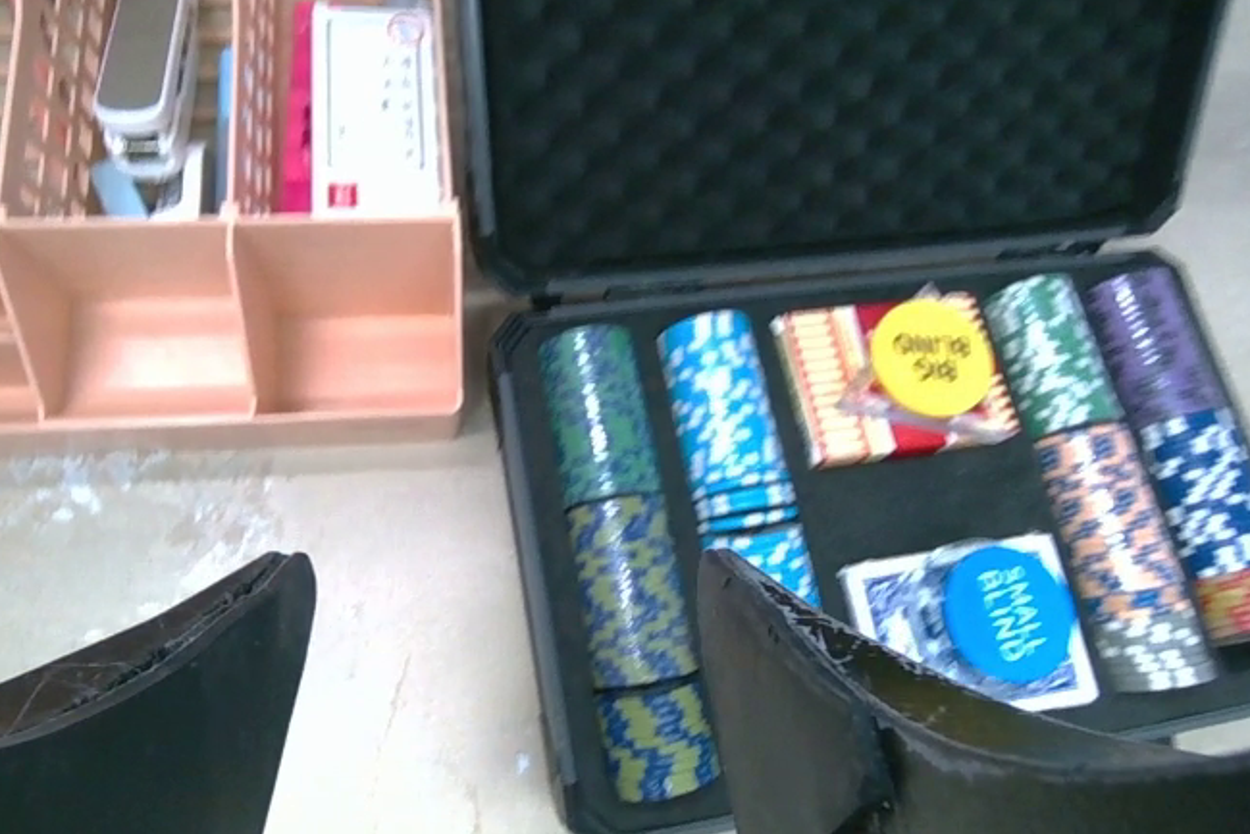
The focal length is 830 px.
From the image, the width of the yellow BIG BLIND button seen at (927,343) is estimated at 5.1 centimetres.
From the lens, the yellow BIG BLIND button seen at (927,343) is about 33.2 centimetres away.
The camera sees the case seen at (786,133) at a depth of 35.7 centimetres.
